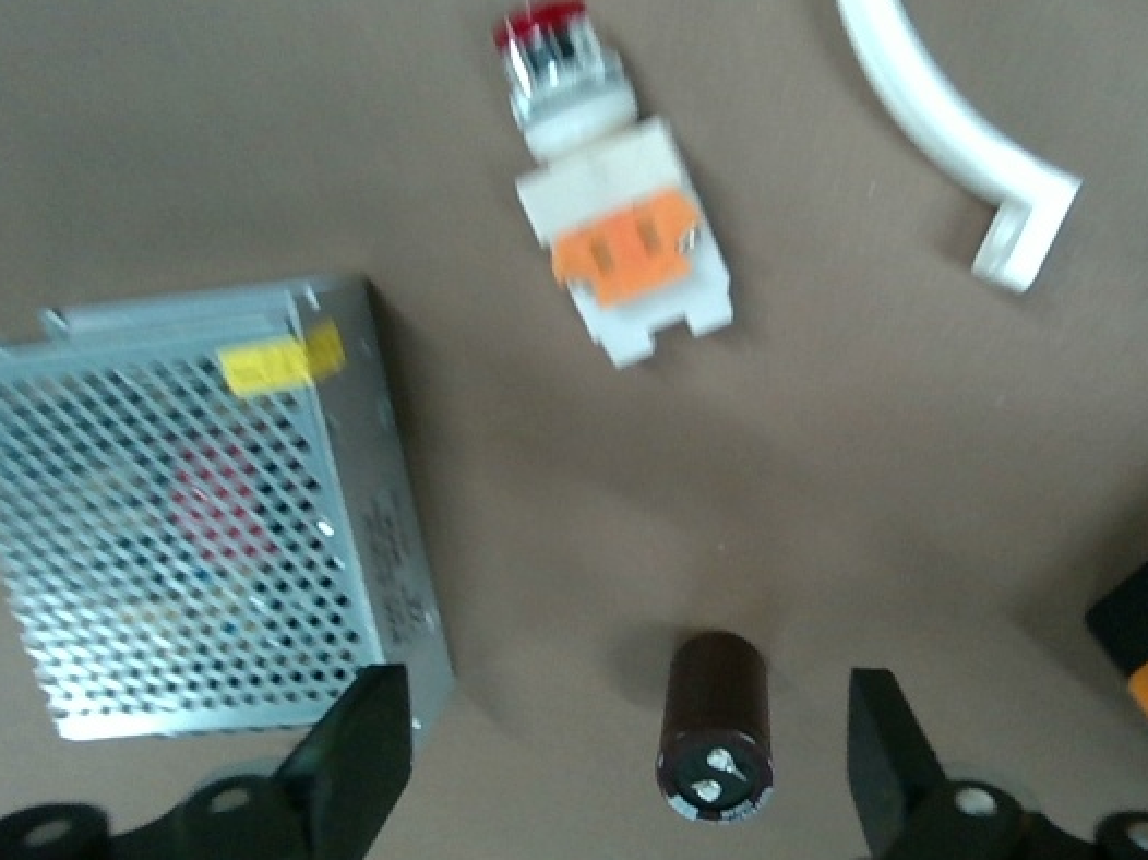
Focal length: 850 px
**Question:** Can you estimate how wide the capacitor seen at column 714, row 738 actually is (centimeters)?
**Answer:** Something like 2.6 centimeters.

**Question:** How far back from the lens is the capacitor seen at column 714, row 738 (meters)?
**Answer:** Roughly 0.204 meters from the viewpoint.

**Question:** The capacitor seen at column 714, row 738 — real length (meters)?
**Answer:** Roughly 0.053 meters.

